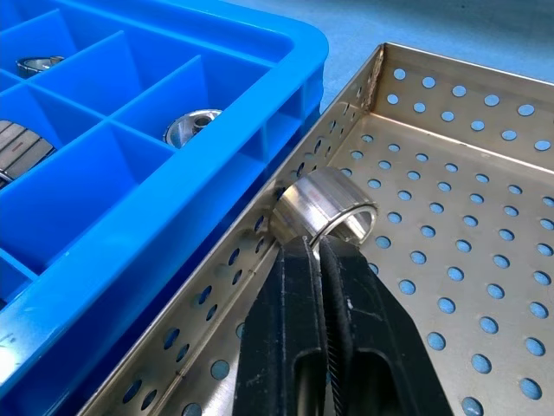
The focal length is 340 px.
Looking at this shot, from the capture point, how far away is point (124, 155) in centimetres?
13.5

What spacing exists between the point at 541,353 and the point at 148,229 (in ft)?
0.443

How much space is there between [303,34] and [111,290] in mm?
114

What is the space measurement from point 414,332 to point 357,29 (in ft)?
0.794

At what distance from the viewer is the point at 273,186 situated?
117mm

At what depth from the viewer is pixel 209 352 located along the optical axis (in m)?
0.117

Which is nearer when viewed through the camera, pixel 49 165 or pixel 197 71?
pixel 49 165

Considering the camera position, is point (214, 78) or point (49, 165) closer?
point (49, 165)

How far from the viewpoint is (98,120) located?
0.129 meters

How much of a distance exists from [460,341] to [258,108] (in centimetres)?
10.5

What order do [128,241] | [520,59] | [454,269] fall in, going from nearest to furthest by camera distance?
[128,241] → [454,269] → [520,59]

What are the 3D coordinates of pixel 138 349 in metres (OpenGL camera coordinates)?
(-0.033, -0.033, -0.081)

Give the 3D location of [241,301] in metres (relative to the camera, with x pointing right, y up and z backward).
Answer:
(-0.013, -0.034, -0.129)

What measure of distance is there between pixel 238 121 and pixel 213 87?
0.065 metres

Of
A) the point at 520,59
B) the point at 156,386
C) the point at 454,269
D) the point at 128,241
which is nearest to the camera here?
the point at 128,241

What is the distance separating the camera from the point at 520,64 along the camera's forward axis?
0.708 feet

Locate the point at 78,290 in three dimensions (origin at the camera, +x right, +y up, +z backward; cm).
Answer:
(-4.0, -1.6, -6.8)

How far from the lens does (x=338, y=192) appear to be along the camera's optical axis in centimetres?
11.4

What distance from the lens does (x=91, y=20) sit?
0.571ft

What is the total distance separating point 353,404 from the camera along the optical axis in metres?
0.062

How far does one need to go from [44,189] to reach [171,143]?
4.7 centimetres

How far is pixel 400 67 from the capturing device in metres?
0.171

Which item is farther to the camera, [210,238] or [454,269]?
[454,269]
